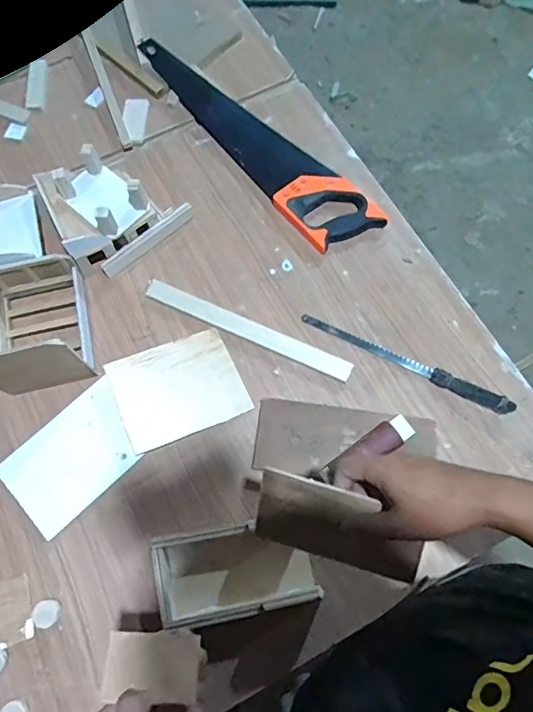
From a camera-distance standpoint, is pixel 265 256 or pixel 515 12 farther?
pixel 515 12

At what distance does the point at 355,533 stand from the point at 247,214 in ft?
1.70

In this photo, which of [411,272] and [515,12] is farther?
[515,12]

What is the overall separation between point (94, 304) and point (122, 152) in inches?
10.89

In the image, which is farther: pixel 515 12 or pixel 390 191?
pixel 515 12

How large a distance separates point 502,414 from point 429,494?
319mm

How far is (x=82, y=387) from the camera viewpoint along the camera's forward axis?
2.320 feet

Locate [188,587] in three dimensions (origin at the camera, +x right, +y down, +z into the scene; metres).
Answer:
(-0.092, 0.274, 0.599)

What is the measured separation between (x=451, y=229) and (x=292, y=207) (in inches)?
39.51

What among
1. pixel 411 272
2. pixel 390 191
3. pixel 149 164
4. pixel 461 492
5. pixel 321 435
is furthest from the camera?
pixel 390 191

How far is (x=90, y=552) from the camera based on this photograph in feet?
2.06

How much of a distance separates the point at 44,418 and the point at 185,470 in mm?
212

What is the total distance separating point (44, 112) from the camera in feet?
2.83

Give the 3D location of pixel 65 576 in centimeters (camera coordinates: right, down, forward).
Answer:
(-24.5, 26.9, 61.7)

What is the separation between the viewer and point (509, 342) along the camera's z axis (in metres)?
1.52

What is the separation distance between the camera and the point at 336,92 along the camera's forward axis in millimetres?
1774

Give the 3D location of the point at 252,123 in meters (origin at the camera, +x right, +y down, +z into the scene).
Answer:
(-0.024, -0.383, 0.834)

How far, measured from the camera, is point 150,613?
0.60m

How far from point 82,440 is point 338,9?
1944 millimetres

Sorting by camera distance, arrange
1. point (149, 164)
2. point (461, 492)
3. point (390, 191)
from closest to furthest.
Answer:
1. point (461, 492)
2. point (149, 164)
3. point (390, 191)

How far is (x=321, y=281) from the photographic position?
0.75 m

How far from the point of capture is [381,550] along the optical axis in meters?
0.46

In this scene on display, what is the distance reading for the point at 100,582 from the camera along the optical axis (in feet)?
2.02
